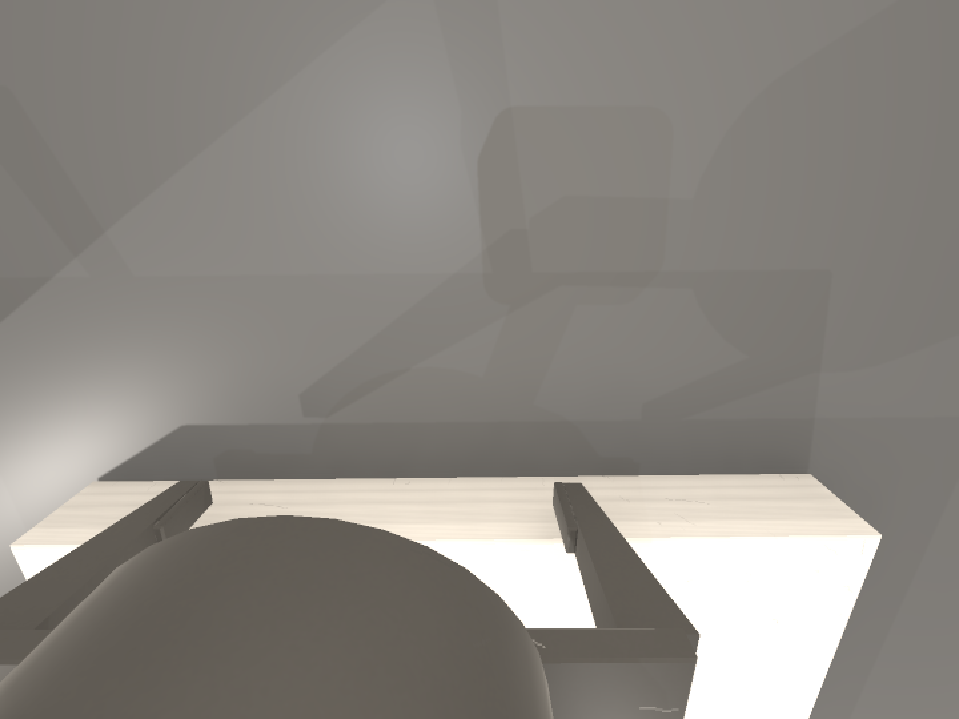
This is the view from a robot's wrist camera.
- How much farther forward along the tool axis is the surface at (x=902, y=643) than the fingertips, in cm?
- roughly 2.2 centimeters
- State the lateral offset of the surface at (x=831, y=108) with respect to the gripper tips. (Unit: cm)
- right by 11.0 centimeters
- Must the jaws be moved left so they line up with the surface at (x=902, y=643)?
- nope
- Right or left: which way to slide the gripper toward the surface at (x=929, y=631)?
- right
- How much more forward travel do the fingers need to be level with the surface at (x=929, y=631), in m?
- roughly 0.022 meters
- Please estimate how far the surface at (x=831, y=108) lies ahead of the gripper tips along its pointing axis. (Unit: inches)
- roughly 0.5 inches
